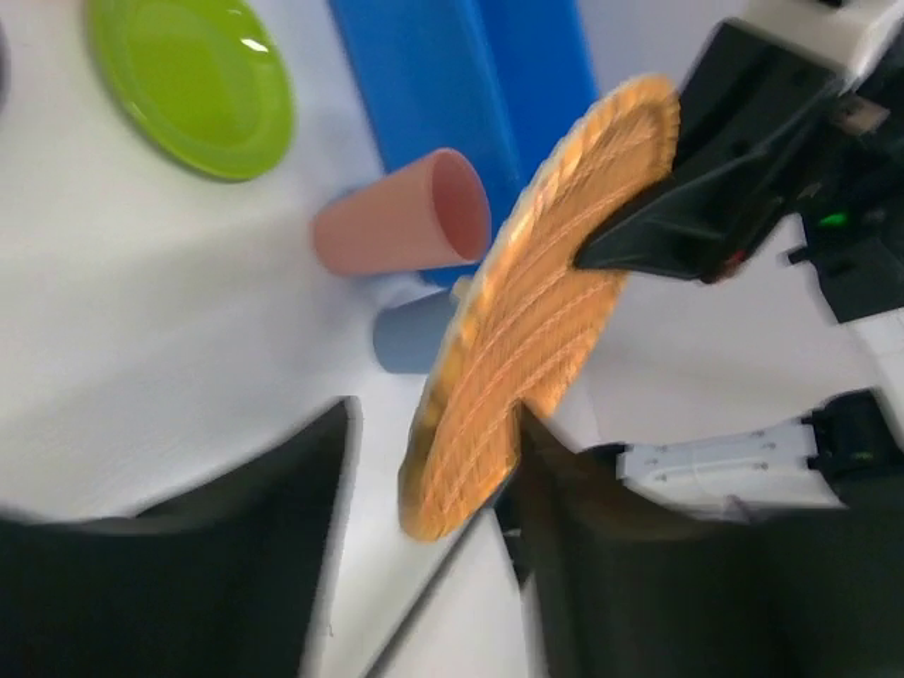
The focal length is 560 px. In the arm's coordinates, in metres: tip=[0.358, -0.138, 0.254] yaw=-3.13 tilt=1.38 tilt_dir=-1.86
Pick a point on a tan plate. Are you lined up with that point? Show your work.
Tan plate: at (531, 317)
Spot straight below the gripper: (42, 460)
Offset right in the picture ≈ 0.065 m
Offset up in the picture ≈ 0.047 m
Picture right, in the arm's axes = (cos(yaw), sin(yaw)) = (cos(-3.13), sin(-3.13)) = (-1.000, -0.012)
Picture up, in the arm's axes = (-sin(yaw), cos(yaw)) = (0.012, -1.000)
Move = offset right * picture right + offset up * picture up = 0.065 * (-1.000, -0.012) + 0.047 * (0.012, -1.000) = (-0.064, -0.048) m
Goal = tip + move = (0.358, -0.138) + (-0.064, -0.048) = (0.294, -0.186) m
Length of the move = sqrt((-0.064)^2 + (-0.048)^2) = 0.080 m
Lined up (within 0.02 m)? 0.080 >= 0.02, so no
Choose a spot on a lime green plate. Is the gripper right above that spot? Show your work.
Lime green plate: at (192, 69)
Spot straight below the gripper: (42, 460)
Offset right in the picture ≈ 0.025 m
Offset up in the picture ≈ 0.264 m
Picture right, in the arm's axes = (cos(yaw), sin(yaw)) = (cos(-3.13), sin(-3.13)) = (-1.000, -0.012)
Picture up, in the arm's axes = (-sin(yaw), cos(yaw)) = (0.012, -1.000)
Move = offset right * picture right + offset up * picture up = 0.025 * (-1.000, -0.012) + 0.264 * (0.012, -1.000) = (-0.022, -0.264) m
Goal = tip + move = (0.358, -0.138) + (-0.022, -0.264) = (0.336, -0.402) m
Length of the move = sqrt((-0.022)^2 + (-0.264)^2) = 0.265 m
Lined up (within 0.02 m)? 0.265 >= 0.02, so no
